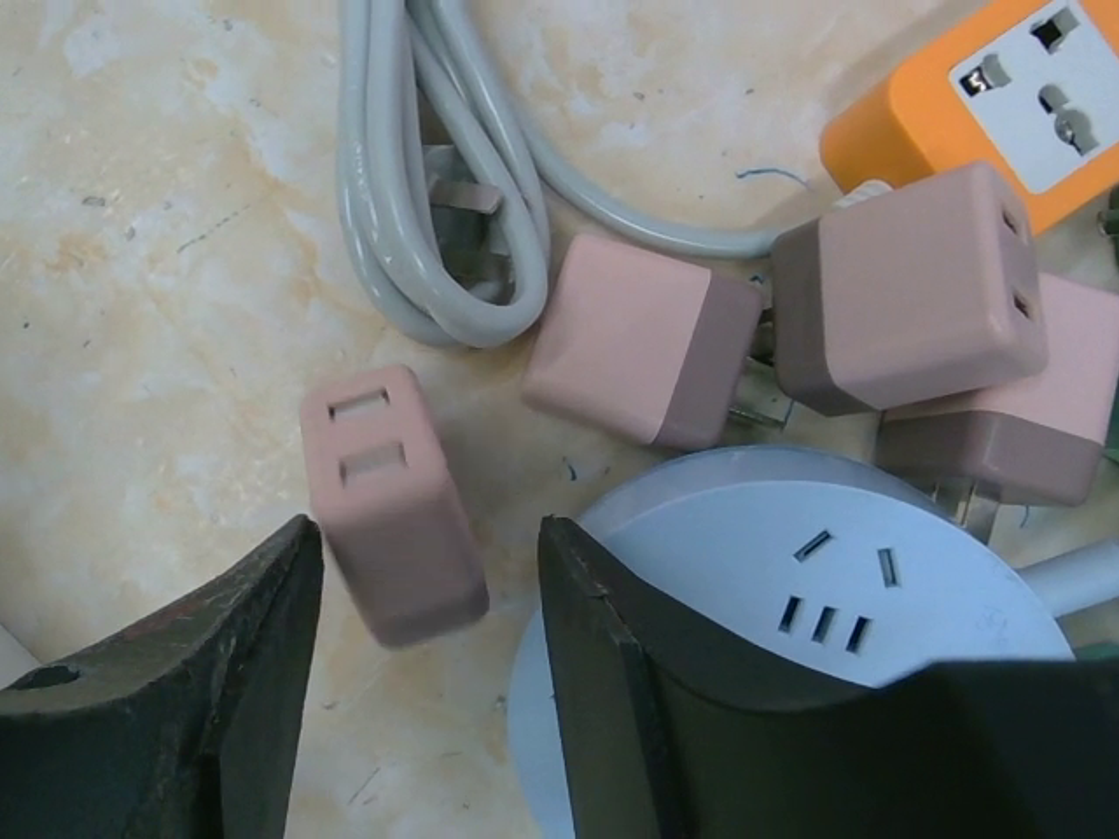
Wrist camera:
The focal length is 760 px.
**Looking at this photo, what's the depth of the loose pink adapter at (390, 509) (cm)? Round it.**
approximately 14 cm

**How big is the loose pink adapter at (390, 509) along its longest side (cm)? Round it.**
approximately 5 cm

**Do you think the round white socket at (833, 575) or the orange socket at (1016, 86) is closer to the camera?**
the round white socket

